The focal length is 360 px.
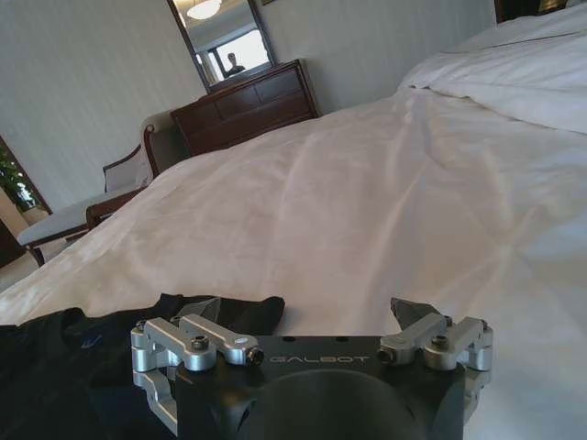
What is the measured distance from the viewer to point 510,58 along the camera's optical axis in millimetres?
622

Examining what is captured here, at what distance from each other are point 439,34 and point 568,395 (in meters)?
3.38

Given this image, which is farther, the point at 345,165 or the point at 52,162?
the point at 52,162

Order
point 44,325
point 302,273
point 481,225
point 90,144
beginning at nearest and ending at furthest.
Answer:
point 481,225 → point 302,273 → point 44,325 → point 90,144

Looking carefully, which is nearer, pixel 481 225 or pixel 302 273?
pixel 481 225

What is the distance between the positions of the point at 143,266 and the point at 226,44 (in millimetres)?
3026

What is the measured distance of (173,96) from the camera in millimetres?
3369

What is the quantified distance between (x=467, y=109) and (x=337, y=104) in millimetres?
2647

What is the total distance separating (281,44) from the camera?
10.107 feet

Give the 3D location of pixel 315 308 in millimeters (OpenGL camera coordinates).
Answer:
(25, -78, -330)

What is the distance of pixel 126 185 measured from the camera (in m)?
3.50

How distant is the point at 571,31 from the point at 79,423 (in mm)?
887

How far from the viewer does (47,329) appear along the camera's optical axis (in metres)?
0.45

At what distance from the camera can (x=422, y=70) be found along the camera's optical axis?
1.19 metres

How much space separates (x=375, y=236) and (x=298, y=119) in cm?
259.2

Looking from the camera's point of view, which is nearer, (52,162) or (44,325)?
(44,325)

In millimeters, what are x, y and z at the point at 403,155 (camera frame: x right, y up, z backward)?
(188, 112, -588)

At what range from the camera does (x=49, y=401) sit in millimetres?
332

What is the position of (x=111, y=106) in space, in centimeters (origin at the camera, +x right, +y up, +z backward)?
(-173.1, 114.6, -348.5)

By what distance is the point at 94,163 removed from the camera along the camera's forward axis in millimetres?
3763

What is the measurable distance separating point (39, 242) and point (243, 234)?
3607 mm

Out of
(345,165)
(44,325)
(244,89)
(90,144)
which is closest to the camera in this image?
(44,325)

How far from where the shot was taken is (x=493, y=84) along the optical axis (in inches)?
24.82
